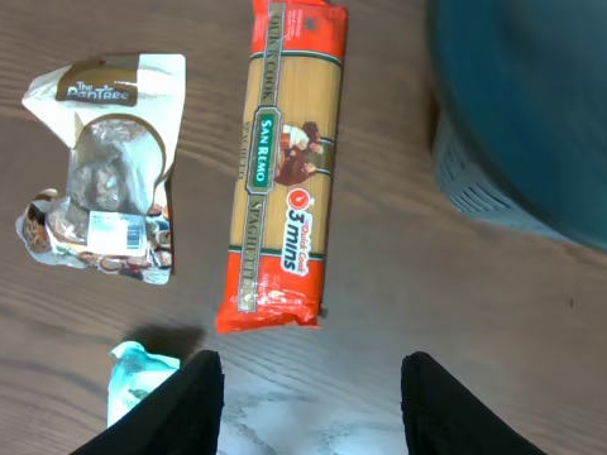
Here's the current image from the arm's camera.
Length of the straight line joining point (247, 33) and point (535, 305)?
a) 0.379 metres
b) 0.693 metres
a
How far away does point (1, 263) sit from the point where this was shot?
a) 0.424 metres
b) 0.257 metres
a
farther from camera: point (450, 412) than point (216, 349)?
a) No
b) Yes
a
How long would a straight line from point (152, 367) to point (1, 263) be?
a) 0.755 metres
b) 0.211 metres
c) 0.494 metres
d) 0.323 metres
b
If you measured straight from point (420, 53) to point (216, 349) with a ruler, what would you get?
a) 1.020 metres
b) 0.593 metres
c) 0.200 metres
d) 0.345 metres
d
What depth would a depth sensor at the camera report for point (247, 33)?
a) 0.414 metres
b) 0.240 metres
a
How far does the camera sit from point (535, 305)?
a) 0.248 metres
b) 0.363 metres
b
